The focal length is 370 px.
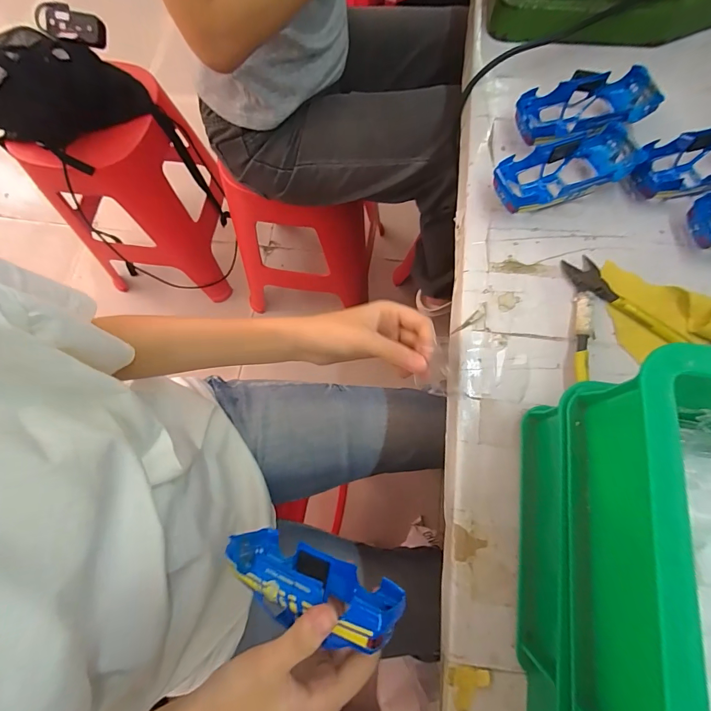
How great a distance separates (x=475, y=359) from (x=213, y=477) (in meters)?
0.30

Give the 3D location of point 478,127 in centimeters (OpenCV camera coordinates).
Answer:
(13.4, -24.9, 40.4)

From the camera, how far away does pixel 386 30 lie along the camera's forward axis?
608 mm

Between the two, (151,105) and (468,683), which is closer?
(468,683)

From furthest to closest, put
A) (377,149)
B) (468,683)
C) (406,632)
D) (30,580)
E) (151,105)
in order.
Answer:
(151,105)
(377,149)
(406,632)
(468,683)
(30,580)

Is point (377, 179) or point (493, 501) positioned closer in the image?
point (493, 501)

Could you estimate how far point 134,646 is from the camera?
1.031ft

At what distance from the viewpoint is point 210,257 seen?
108.2 cm

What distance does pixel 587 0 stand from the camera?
1.345 feet

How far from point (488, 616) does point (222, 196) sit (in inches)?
42.53

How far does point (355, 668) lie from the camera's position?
0.775 ft

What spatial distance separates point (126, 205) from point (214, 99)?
0.43m

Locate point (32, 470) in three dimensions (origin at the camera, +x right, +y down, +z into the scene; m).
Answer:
(-0.168, 0.060, 0.192)

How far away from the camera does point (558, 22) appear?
418 millimetres

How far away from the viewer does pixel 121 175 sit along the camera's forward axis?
30.48 inches

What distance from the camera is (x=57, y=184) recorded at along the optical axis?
77.6cm

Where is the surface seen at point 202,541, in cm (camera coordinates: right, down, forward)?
(-14.7, 17.8, 35.5)

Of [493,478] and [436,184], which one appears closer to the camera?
[493,478]

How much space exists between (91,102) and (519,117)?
2.692ft

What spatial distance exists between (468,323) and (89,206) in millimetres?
911

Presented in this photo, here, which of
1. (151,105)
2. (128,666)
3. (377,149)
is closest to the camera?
(128,666)

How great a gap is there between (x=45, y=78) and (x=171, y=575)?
2.977 feet

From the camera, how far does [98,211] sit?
32.31 inches
